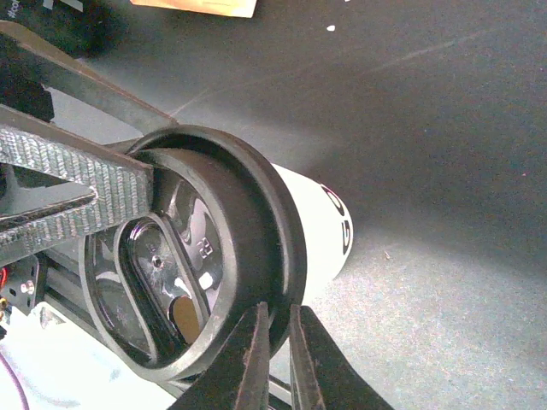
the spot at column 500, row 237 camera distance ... 15.7 cm
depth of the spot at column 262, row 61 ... 22.1 cm
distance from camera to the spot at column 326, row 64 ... 19.9 cm
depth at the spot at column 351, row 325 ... 19.4 cm
